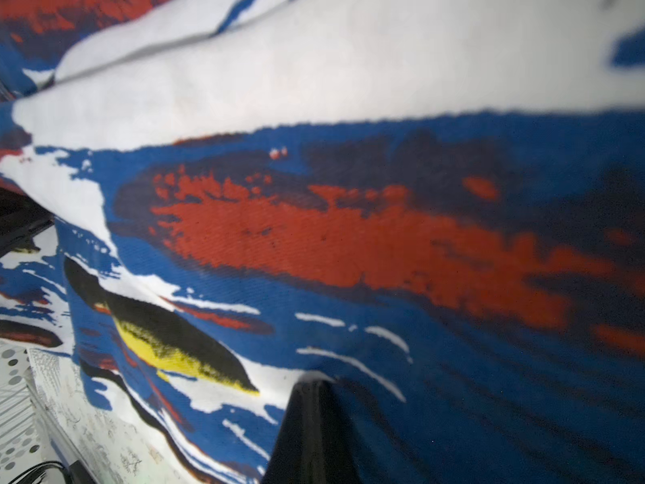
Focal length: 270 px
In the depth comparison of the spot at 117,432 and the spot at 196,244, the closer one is the spot at 196,244.
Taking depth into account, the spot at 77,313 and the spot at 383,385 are 8.1 inches apart.
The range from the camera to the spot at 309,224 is 2.8 inches.
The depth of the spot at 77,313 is 6.9 inches.
